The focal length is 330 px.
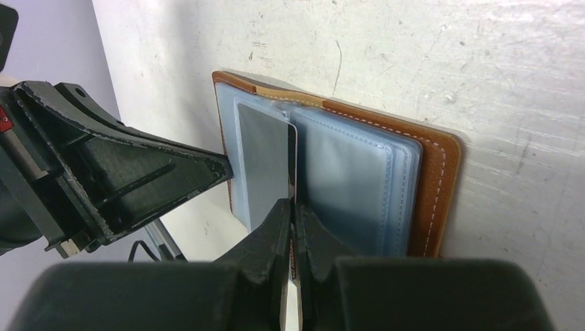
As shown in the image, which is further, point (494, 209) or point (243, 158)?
point (243, 158)

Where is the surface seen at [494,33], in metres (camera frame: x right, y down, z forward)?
(0.049, -0.032, 0.077)

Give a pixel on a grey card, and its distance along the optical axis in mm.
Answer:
(263, 161), 171 mm

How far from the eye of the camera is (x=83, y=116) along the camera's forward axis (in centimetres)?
19.1

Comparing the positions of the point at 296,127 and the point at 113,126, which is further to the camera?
the point at 113,126

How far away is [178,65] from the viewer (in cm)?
26.5

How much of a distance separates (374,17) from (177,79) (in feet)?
0.705

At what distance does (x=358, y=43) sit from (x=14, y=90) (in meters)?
0.182

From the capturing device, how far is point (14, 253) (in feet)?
1.963

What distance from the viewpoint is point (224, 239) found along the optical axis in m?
0.287

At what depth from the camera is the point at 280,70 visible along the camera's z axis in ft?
0.502

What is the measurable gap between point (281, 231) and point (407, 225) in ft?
0.137

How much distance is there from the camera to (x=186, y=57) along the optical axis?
0.807 feet

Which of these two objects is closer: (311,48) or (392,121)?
(392,121)

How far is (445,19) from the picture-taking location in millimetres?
86

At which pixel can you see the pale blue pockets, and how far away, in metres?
(359, 183), 0.116 metres

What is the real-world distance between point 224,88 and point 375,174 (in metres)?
0.115

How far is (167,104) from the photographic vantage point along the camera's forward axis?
0.319 m

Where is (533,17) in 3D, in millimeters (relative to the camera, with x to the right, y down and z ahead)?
(54, -33, 70)
